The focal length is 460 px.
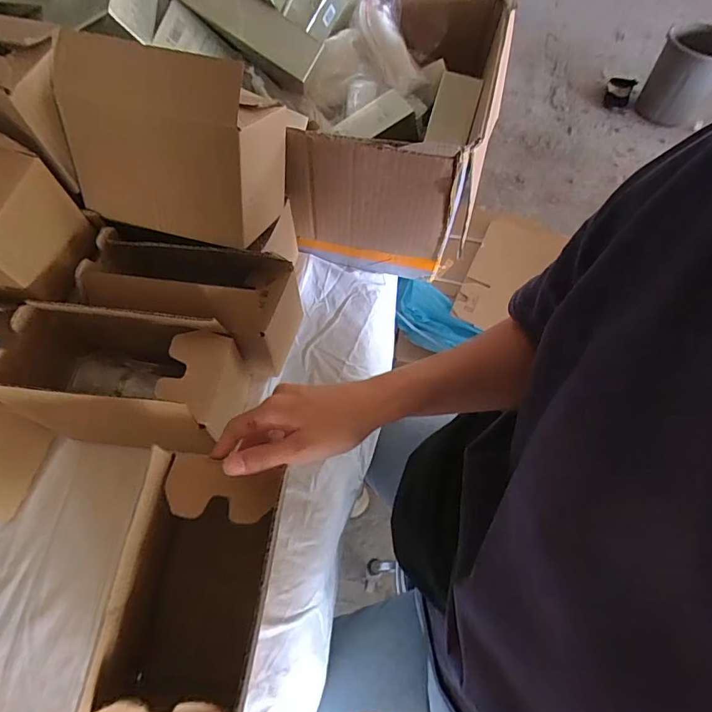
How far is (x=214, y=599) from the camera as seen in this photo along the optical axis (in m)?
0.47

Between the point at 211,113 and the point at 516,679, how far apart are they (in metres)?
0.44

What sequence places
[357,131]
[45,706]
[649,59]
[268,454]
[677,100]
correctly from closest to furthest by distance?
1. [268,454]
2. [45,706]
3. [357,131]
4. [677,100]
5. [649,59]

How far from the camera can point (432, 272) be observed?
24.17 inches

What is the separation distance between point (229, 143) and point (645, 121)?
6.773ft

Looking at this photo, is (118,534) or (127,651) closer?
(127,651)

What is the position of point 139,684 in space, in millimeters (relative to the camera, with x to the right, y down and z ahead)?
(-184, 277, 414)

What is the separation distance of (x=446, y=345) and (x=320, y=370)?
1.454 feet

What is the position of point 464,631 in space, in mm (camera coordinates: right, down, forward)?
(78, 198, 352)

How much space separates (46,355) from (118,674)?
0.29m

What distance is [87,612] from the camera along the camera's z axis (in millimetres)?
447

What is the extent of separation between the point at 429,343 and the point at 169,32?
2.266 ft

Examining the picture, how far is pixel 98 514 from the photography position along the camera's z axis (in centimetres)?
48.0

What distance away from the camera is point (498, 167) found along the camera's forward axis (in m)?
1.62

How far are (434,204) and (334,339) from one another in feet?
0.68

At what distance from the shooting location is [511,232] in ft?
3.14

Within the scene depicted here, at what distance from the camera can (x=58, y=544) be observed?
47.0 cm

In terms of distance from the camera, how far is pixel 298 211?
21.88 inches

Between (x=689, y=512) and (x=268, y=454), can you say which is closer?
(x=689, y=512)

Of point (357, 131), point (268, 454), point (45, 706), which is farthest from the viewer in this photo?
point (357, 131)

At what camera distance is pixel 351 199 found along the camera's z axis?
52.0 cm

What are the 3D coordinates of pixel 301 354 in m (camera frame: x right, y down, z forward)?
(-0.069, -0.004, 0.581)

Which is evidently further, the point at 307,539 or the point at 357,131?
the point at 357,131
